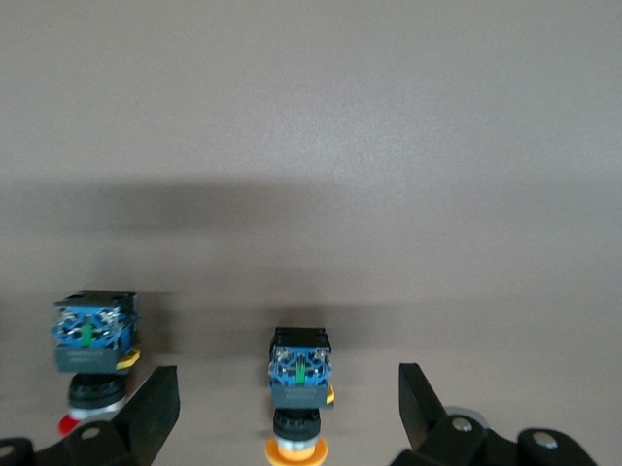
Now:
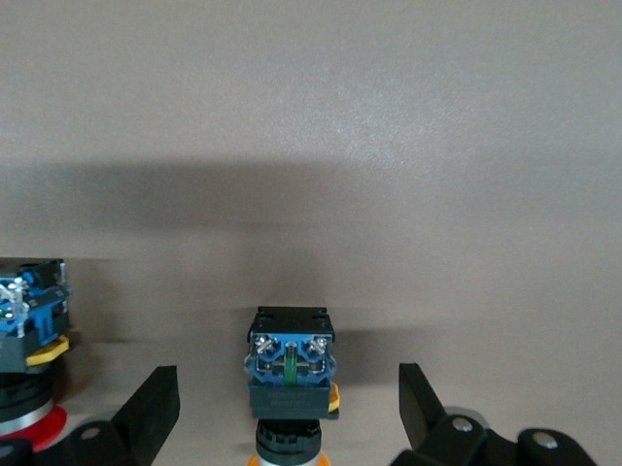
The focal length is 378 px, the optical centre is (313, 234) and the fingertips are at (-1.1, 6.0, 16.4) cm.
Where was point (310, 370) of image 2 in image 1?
[314, 373]
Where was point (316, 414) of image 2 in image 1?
[317, 404]
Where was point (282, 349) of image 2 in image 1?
[294, 358]
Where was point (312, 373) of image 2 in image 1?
[315, 375]
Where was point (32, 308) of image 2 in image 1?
[122, 328]
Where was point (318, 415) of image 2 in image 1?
[318, 405]
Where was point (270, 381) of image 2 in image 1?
[286, 380]
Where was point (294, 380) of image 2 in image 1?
[303, 380]
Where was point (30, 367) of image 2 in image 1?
[119, 370]
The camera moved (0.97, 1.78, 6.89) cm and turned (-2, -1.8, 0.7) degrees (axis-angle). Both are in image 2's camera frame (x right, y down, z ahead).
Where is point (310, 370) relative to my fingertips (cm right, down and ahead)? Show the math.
In image 1: (314, 373)
Lens distortion: small
Corrected for the turn = (314, 373) rotated by (2, 1.8, -0.7) degrees = (327, 358)
Parallax in x = 327 − 310 = 17 px
Pixels from centre = 327 − 313 = 14 px
Depth = (focal length × move right − pixels from centre × move ahead) ÷ parallax = (378 × 0.97 − 14 × 6.89) ÷ 17 = (366.66 − 96.46) ÷ 17 = 270.2 ÷ 17 = 15.9 cm
Right of the camera = (x − centre x) × depth ÷ focal length = (310 − 313) × 15.9 ÷ 378 = -0.1 cm
Down from the camera = (y − centre y) × depth ÷ focal length = (370 − 234) × 15.9 ÷ 378 = 5.7 cm
Offset = (right, down, depth) − fingertips = (-0.1, 5.7, 15.9) − (-1.1, 6.0, 16.4) = (1.0, -0.3, -0.5) cm
Between the fingers? yes
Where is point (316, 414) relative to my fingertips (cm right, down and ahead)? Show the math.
In image 1: (317, 404)
Lens distortion: small
Corrected for the turn = (317, 404) rotated by (2, 1.8, -0.7) degrees = (331, 388)
Parallax in y = 388 − 414 = -26 px
Pixels from centre = 388 − 234 = 154 px
Depth = (focal length × move down − pixels from centre × move ahead) ÷ parallax = (378 × 1.78 − 154 × 6.89) ÷ (-26) = (672.84 − 1061.06) ÷ (-26) = -388.22 ÷ (-26) = 14.9 cm
Right of the camera = (x − centre x) × depth ÷ focal length = (316 − 313) × 14.9 ÷ 378 = 0.1 cm
Down from the camera = (y − centre y) × depth ÷ focal length = (414 − 234) × 14.9 ÷ 378 = 7.1 cm
Offset = (right, down, depth) − fingertips = (0.1, 7.1, 14.9) − (-1.1, 6.0, 16.4) = (1.2, 1.1, -1.5) cm
Between the fingers? maybe
